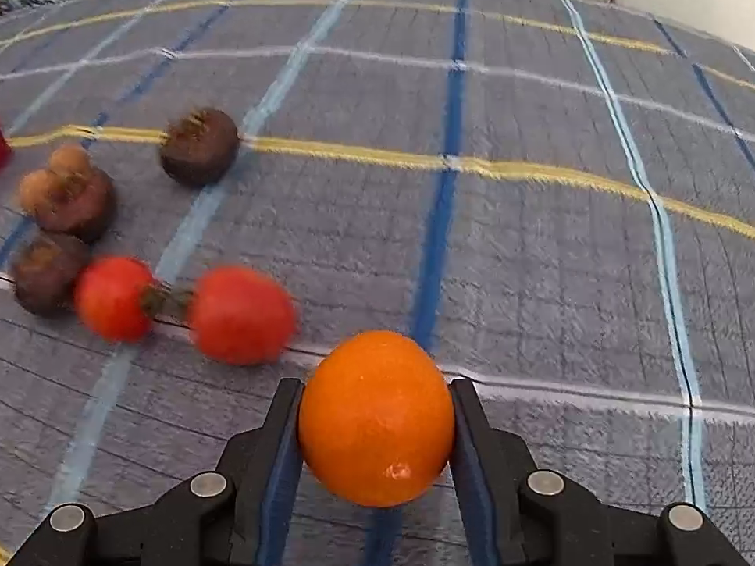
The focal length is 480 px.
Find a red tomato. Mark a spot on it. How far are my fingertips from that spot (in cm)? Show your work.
Where the fingertips would meet: pixel (377, 402), depth ≈ 12.9 cm
Red tomato: pixel (240, 316), depth ≈ 14.2 cm
Forward = object depth - fingertip depth = 14.2 - 12.9 = 1.3 cm
Right of the fingertips ≈ -4.2 cm
Down from the fingertips ≈ -2.2 cm
Total distance = sqrt(forward^2 + right^2 + down^2) = sqrt(1.3^2 + (-4.2)^2 + (-2.2)^2) = 4.9 cm
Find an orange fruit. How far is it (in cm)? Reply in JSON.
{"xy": [375, 407], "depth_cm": 9.8}
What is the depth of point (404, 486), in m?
0.097
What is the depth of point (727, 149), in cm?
24.5
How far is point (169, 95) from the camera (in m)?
0.275
